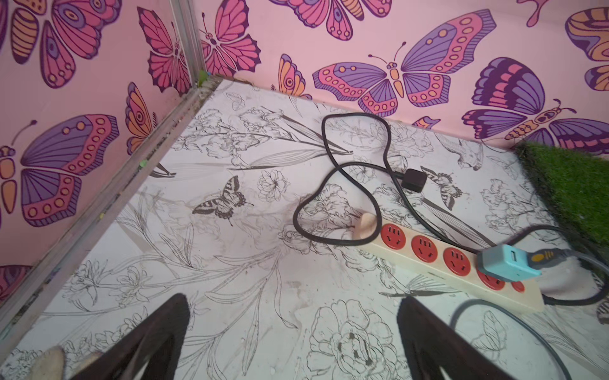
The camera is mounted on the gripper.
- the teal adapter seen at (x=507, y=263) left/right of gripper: Right.
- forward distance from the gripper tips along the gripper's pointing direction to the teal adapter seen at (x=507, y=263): 13cm.
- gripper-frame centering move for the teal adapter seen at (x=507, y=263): Right: 25cm, then down: 10cm.
